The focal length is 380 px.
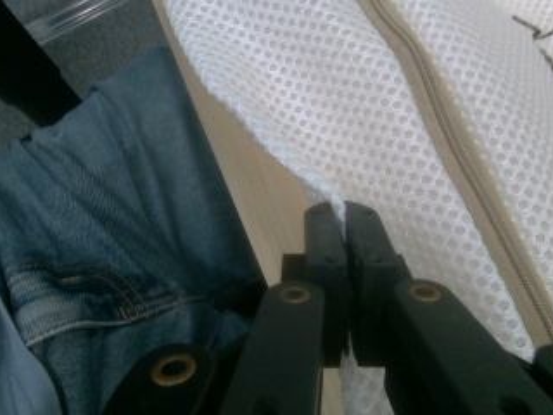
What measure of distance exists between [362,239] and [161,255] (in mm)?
179

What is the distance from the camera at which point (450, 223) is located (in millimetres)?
93

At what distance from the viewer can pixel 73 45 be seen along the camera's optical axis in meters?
1.207

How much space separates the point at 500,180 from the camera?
0.097 meters

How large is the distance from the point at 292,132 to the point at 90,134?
0.600 feet

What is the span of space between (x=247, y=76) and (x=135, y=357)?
162 mm

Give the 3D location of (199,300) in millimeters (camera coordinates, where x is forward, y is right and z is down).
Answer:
(238, -47, 58)

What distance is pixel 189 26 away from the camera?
124mm

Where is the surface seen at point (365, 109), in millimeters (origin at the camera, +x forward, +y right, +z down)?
(104, 25, -27)

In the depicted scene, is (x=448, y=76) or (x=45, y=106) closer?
(x=448, y=76)

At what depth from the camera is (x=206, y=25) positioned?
0.121 meters

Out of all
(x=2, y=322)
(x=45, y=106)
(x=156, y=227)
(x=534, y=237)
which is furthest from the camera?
(x=45, y=106)

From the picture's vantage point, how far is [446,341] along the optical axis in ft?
0.183

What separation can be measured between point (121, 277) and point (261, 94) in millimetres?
149

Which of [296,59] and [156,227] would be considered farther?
[156,227]

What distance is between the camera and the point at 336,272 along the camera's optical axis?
7.7cm

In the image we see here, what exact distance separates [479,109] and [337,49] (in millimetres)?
44

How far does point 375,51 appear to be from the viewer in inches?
4.06

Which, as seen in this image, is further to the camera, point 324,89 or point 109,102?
point 109,102

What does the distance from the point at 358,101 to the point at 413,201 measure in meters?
0.032

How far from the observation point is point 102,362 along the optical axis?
19.2cm

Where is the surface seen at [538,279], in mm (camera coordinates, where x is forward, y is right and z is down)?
(92, 68, 19)

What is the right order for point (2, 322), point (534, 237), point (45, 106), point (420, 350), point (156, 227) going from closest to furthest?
point (420, 350) → point (534, 237) → point (2, 322) → point (156, 227) → point (45, 106)
